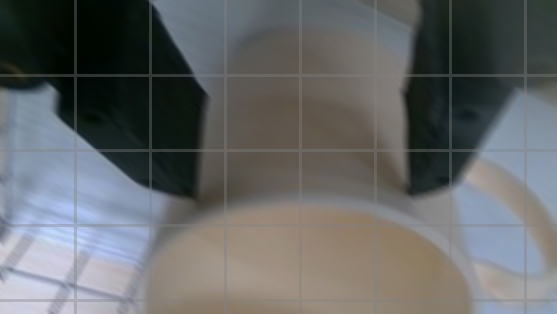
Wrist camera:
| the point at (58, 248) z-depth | 10.6 inches |
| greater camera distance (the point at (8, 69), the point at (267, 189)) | the point at (267, 189) |
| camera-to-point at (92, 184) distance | 8.7 inches |
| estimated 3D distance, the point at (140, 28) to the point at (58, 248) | 8.5 inches |
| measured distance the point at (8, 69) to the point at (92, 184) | 6.1 inches |
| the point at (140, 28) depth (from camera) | 3.3 inches |
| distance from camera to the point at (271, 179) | 3.8 inches |
